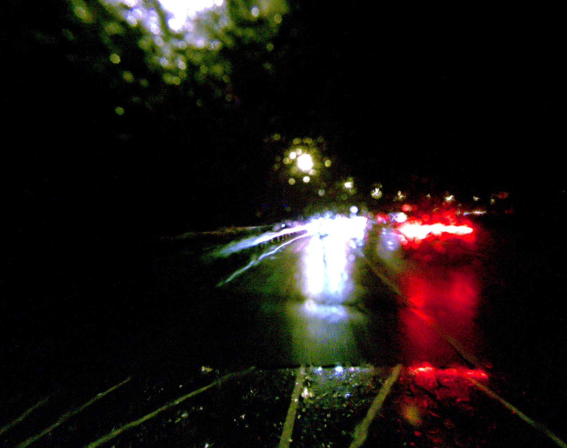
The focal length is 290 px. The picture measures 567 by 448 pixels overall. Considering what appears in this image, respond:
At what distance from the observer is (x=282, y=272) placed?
8.94 metres

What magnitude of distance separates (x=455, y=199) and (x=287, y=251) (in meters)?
8.51

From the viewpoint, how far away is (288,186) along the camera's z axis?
36.4 meters

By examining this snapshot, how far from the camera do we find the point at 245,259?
455 inches

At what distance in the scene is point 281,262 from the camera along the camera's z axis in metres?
10.7

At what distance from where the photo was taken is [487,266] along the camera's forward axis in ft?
21.4

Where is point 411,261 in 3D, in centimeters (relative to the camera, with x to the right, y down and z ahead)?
(339, 98, 742)

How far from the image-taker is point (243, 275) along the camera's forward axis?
862 cm

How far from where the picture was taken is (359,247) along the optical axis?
14.2 metres

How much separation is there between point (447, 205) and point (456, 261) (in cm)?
135

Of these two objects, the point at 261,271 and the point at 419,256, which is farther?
the point at 261,271

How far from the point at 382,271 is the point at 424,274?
1.47 metres

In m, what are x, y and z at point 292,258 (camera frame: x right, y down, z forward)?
(0.38, 1.42, 11.79)

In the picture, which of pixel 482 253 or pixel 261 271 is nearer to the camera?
pixel 482 253

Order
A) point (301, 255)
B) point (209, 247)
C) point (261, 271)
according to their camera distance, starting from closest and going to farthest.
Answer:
point (261, 271) → point (301, 255) → point (209, 247)

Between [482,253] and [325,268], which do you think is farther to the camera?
[325,268]

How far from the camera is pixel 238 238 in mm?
19461

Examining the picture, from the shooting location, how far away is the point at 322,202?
2315cm

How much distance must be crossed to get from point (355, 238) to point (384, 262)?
35.2ft

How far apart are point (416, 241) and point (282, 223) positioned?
2227 centimetres

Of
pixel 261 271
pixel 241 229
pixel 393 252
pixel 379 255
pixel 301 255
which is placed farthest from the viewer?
pixel 241 229

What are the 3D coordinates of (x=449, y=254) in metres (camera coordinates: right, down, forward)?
(3.94, 0.72, 6.59)

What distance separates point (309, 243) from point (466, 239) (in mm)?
11545
